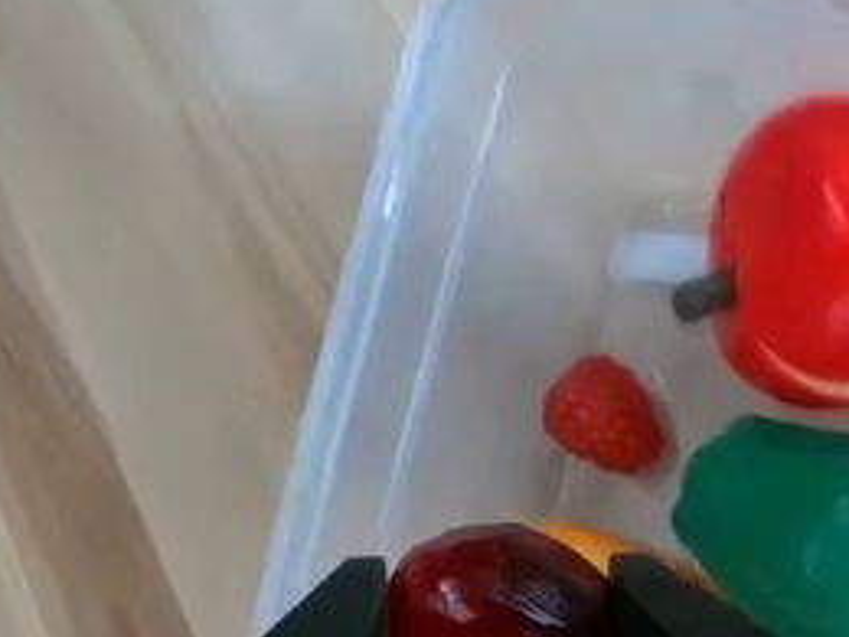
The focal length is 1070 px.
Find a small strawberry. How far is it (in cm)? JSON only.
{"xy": [602, 416], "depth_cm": 23.3}
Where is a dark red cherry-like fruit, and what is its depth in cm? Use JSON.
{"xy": [494, 635], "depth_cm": 9.7}
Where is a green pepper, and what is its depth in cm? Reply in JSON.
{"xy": [821, 540], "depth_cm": 18.8}
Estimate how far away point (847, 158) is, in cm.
18.5
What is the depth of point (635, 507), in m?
0.246
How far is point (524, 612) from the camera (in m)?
0.097
